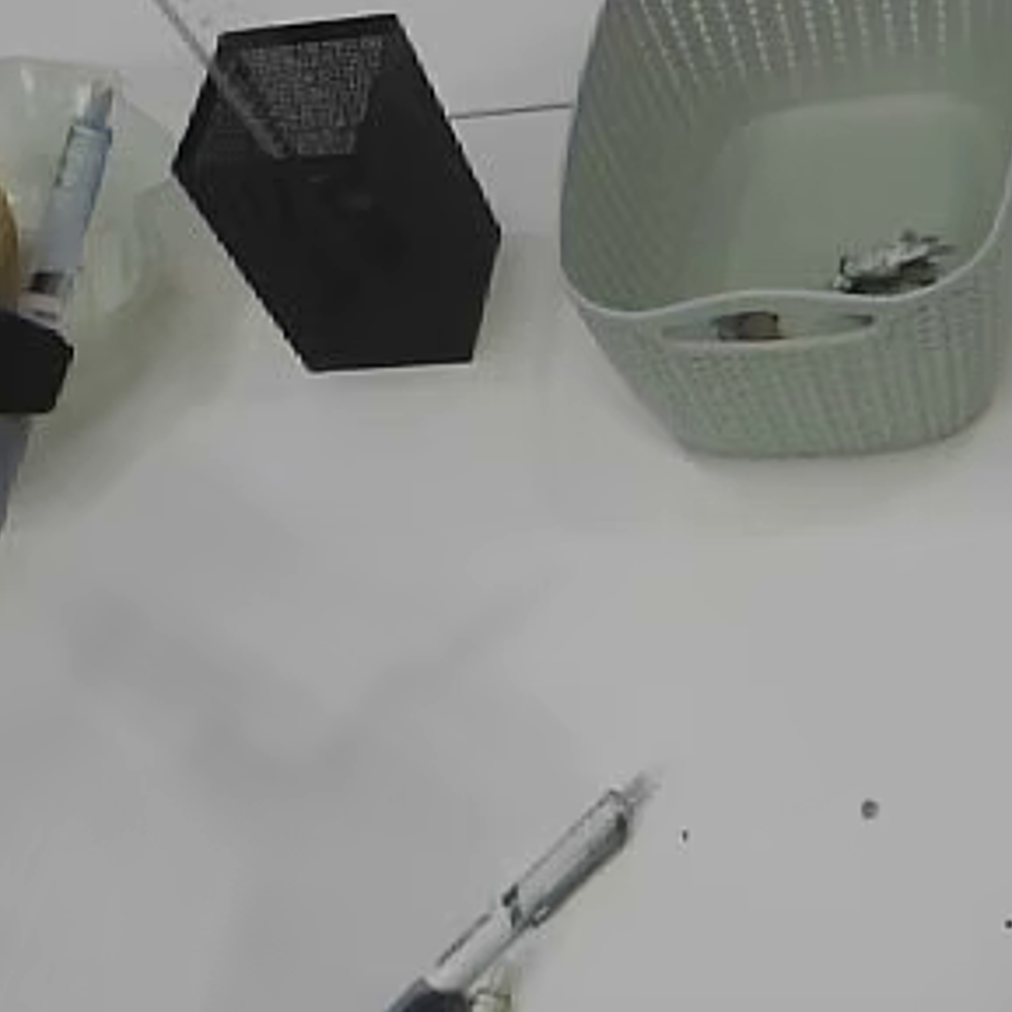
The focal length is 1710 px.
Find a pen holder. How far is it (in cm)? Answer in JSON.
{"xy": [323, 166], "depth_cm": 59.4}
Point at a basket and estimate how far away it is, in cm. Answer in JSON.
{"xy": [807, 96], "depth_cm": 70.2}
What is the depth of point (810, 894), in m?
0.532
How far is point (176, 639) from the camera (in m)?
0.641
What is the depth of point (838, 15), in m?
0.672
